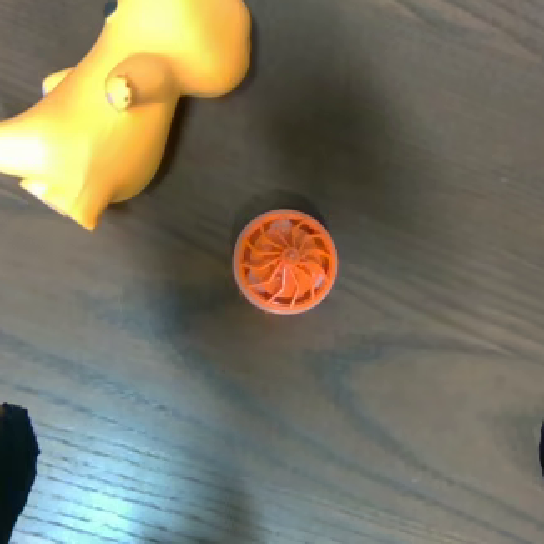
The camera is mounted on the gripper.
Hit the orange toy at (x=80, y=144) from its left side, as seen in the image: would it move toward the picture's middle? Yes
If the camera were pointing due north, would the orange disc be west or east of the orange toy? East
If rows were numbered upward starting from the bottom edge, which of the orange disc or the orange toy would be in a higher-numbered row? The orange toy
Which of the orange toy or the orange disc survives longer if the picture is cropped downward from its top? The orange disc
